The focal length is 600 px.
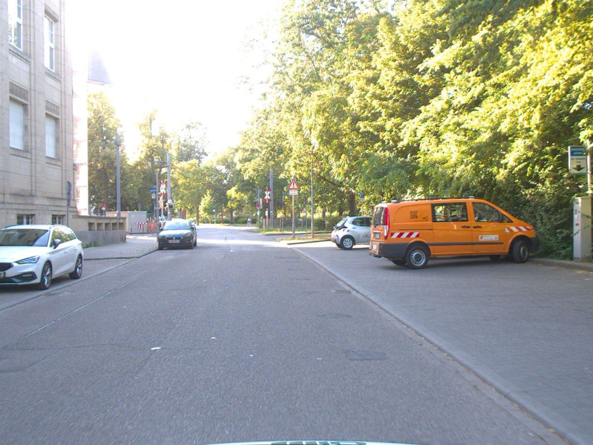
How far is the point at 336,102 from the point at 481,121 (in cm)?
1239

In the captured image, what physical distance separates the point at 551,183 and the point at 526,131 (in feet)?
7.22

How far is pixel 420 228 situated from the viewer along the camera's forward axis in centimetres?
1755

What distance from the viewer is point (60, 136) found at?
27095 millimetres

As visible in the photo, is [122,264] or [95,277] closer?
[95,277]

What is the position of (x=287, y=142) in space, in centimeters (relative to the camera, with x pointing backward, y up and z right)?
(-4017, 512, -61)

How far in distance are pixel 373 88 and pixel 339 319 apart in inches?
788

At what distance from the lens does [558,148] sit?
1906 cm

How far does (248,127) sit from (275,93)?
4.23m

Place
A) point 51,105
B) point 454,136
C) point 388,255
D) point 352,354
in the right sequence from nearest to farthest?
point 352,354
point 388,255
point 454,136
point 51,105

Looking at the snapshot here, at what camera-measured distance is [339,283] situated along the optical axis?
49.1 feet

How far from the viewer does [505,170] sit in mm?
18554

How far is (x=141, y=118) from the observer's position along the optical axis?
75.4 meters

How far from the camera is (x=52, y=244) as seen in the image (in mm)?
14501

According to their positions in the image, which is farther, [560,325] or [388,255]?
[388,255]

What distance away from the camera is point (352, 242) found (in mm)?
28238

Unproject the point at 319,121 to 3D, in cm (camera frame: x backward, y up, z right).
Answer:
(-3390, 546, 129)

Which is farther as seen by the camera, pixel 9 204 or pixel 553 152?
pixel 9 204

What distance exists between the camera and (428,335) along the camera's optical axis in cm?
809

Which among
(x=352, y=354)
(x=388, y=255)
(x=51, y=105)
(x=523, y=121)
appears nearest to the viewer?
(x=352, y=354)

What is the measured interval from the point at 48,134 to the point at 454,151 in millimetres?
17357

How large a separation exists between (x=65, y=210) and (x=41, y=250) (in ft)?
45.3

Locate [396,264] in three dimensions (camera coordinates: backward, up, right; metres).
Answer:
(-18.95, -1.26, 3.17)
